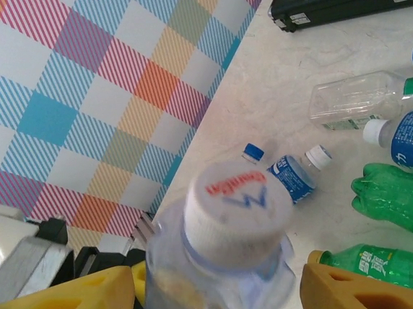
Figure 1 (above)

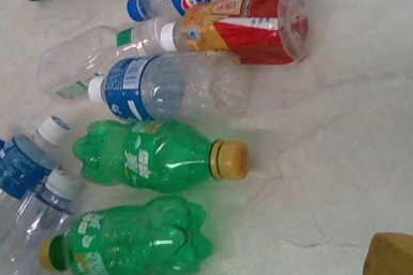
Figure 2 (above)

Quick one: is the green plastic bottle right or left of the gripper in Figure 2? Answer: Left.
